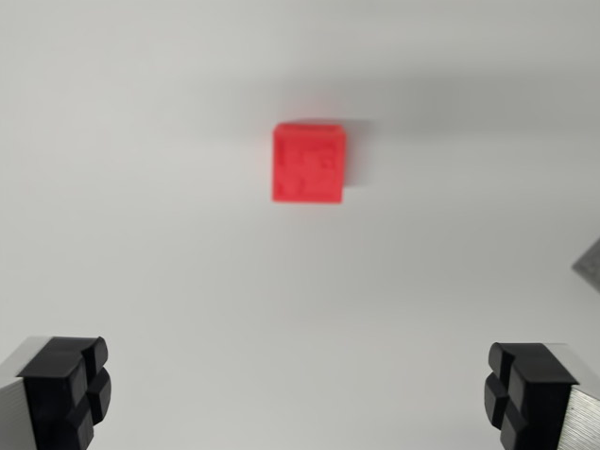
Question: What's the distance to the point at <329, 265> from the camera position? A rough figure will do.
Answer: about 433 mm

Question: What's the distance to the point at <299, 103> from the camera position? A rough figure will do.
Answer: about 394 mm

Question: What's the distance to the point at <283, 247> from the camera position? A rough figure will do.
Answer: about 429 mm

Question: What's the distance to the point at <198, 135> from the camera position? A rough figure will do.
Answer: about 404 mm

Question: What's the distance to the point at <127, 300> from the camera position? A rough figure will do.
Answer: about 448 mm

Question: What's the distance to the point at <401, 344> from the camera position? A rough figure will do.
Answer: about 454 mm

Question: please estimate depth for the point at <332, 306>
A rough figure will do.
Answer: about 445 mm

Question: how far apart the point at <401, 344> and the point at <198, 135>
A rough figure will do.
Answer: about 266 mm

